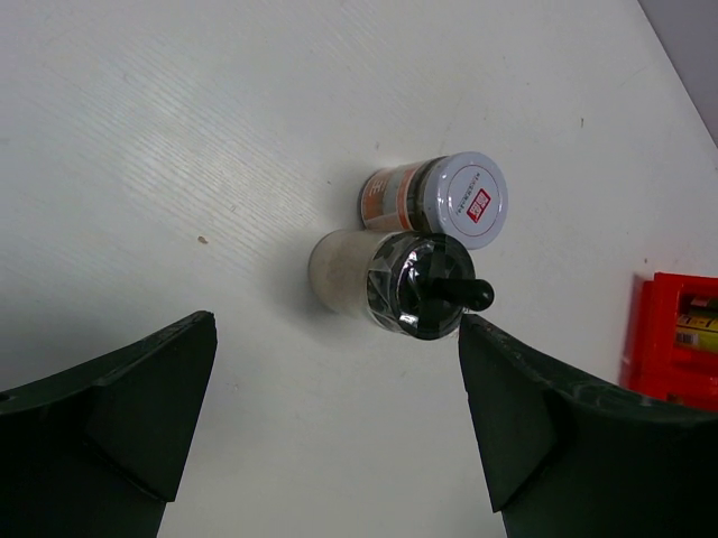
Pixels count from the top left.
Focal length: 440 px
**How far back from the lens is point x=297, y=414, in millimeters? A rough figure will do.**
331 millimeters

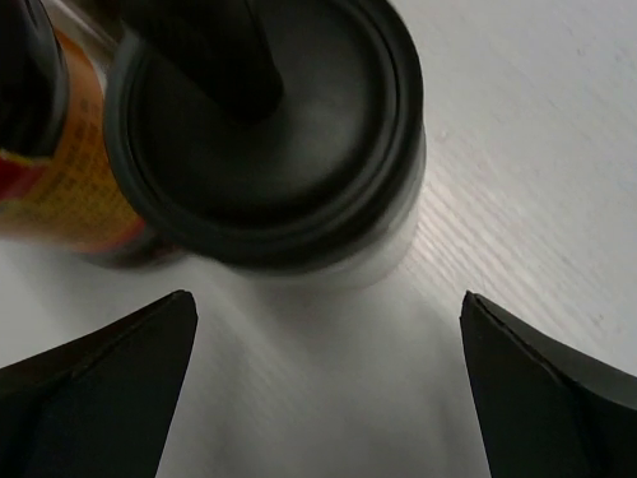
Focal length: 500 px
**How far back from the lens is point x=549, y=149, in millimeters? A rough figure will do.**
186 millimeters

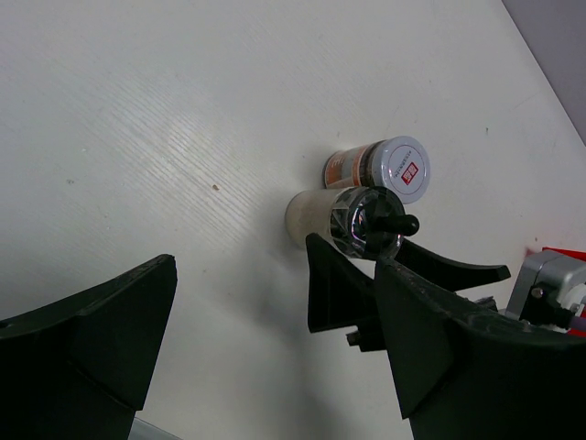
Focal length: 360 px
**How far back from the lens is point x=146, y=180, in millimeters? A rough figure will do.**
312 millimeters

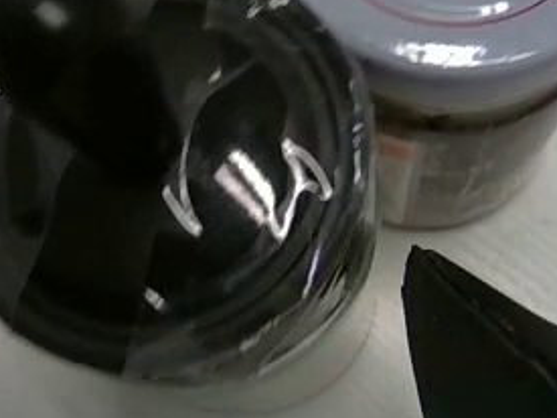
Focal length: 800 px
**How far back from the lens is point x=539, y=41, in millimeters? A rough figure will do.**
121 millimeters

